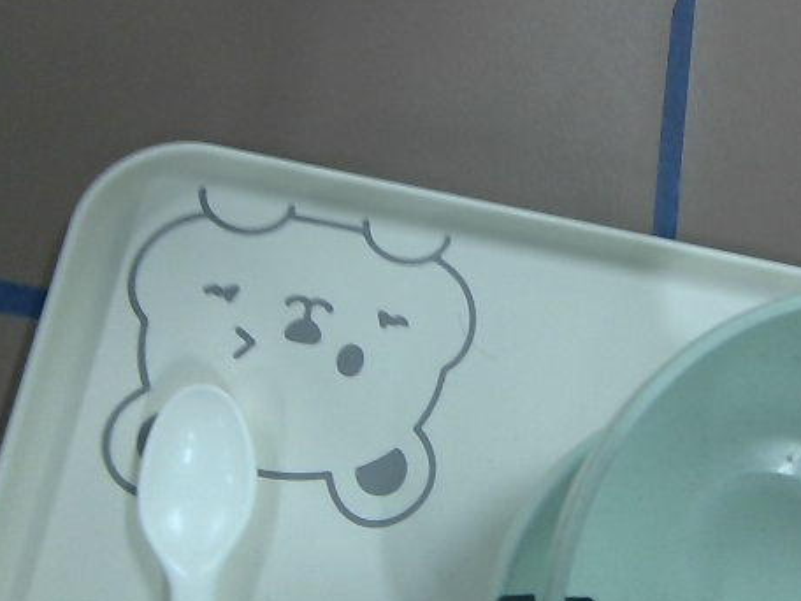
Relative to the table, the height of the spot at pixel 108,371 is zero centimetres.
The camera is twenty-eight centimetres above the table.
